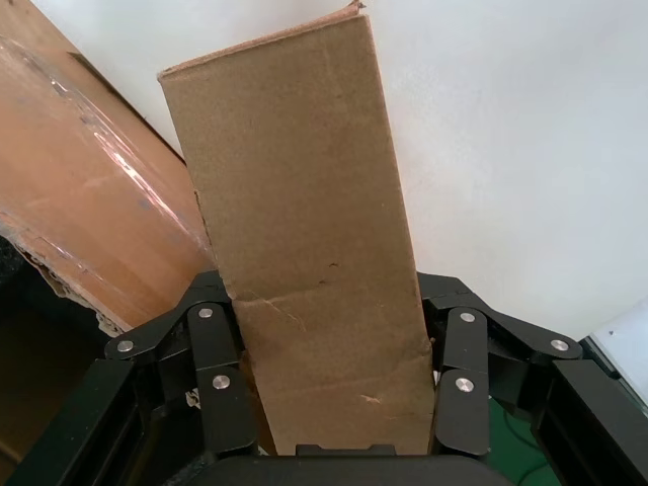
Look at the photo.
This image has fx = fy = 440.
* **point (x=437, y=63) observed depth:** 10.5 inches
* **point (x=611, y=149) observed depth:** 11.4 inches
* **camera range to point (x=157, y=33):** 9.8 inches
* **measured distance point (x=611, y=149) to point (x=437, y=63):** 4.9 inches
